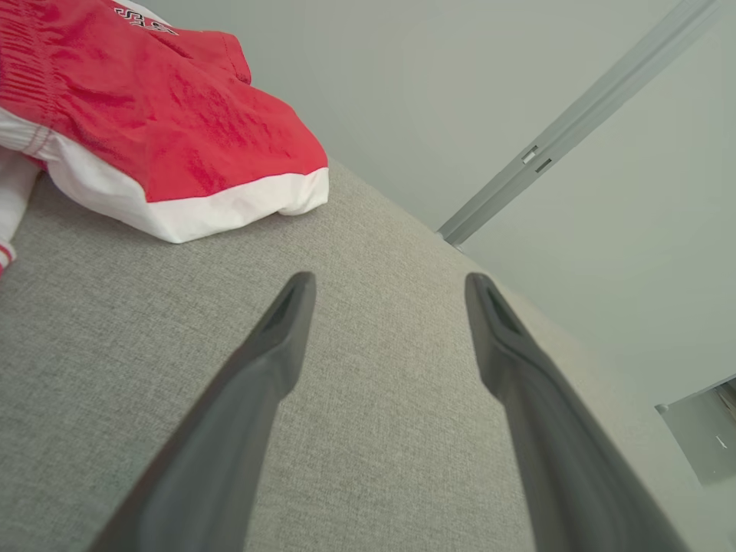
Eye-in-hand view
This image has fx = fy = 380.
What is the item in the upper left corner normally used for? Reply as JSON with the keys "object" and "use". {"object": "red and white clothing", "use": "being worn on the body"}
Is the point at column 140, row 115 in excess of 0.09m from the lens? yep
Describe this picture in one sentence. An open two-fingered gripper points at a grey fabric-like surface, with red and white clothing lying at the upper left and a pale panel or wall behind.
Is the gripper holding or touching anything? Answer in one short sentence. No, its fingers are open with nothing between them.
